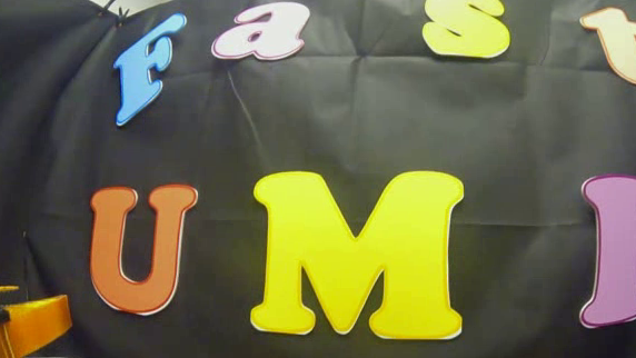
Seen from the camera, which is farther off, pixel [176, 6] or pixel [330, 42]?
=> pixel [176, 6]
Seen from the camera, which is farther off, pixel [280, 83] or pixel [147, 42]?
=> pixel [147, 42]
Seen from the camera, which is farther off, pixel [101, 218] or pixel [455, 264]?
=> pixel [101, 218]
Depth reading at pixel [314, 224] in cm?
=> approximately 58.6 cm
